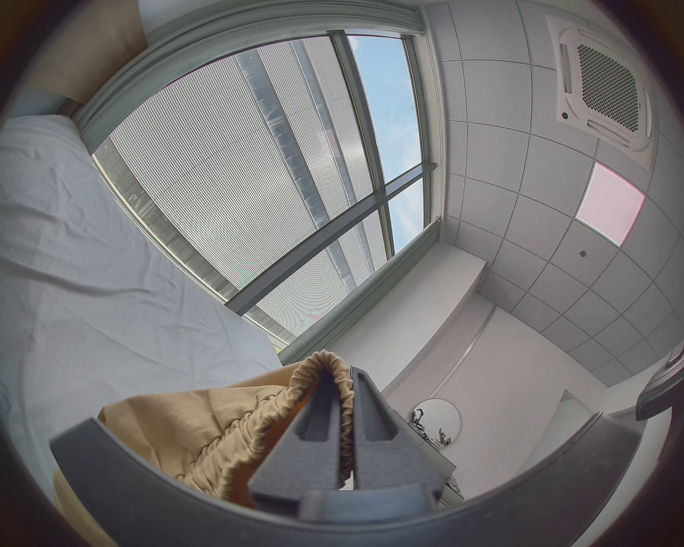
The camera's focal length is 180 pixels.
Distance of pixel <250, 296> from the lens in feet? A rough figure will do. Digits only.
4
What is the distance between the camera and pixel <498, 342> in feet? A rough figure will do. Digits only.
7
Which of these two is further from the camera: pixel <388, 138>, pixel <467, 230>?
pixel <467, 230>
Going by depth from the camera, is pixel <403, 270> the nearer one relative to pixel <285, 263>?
No.
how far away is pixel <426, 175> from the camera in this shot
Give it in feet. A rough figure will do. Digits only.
7
